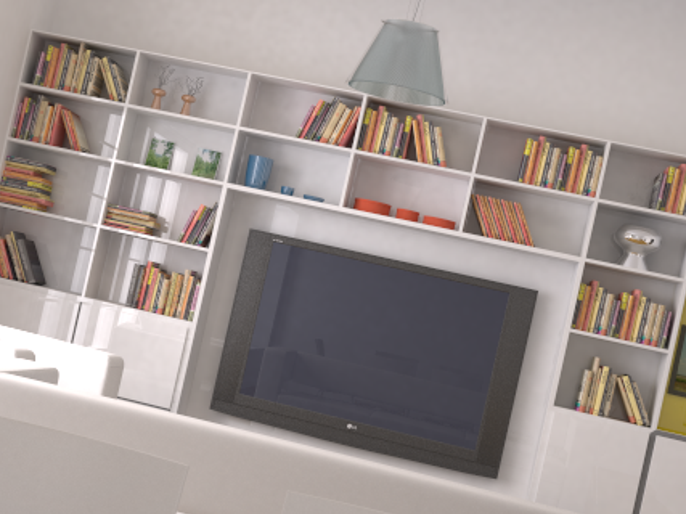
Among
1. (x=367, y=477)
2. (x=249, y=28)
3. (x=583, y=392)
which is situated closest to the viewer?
(x=367, y=477)

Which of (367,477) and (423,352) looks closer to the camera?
(367,477)

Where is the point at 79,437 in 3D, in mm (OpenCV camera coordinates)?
(-501, 345, 2680)

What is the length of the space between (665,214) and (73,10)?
3661 mm

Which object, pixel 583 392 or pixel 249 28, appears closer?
pixel 583 392

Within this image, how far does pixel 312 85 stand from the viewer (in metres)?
8.07

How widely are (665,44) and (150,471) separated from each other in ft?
20.5

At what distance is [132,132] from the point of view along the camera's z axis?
836 cm

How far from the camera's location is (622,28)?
27.2 ft

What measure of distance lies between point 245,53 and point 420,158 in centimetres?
128

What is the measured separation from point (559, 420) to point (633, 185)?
54.7 inches

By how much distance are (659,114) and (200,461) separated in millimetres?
4861

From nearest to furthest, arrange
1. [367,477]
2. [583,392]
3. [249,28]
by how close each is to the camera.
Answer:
[367,477]
[583,392]
[249,28]

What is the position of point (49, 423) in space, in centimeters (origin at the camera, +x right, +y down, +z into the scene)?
(-87, 49, 417)

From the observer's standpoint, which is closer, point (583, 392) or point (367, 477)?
point (367, 477)

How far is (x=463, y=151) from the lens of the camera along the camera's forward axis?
8231 millimetres

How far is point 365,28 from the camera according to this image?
841 centimetres

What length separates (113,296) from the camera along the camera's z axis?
8356mm

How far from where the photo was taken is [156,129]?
330 inches

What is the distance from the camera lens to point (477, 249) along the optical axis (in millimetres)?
8192

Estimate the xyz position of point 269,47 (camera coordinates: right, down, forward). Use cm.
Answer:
(-44, -125, 845)

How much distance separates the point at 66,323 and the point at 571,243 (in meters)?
2.89

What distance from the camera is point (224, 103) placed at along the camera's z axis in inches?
329
